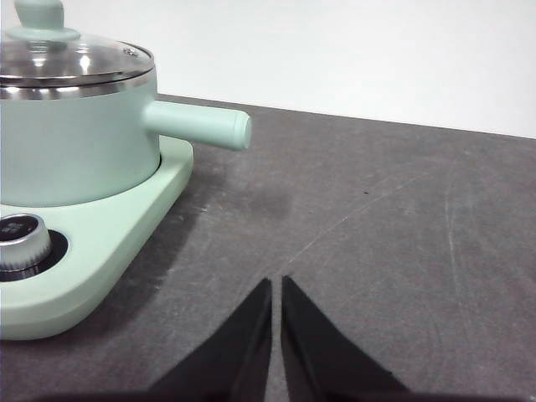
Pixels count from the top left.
lateral move to align with the pot located at x=76, y=146 (meters; count right as positive) = -0.140
the pot located at x=76, y=146 axial distance ahead of gripper (meters) = 0.159
Tool tip up/down in camera frame to the pot located at x=76, y=146 = up
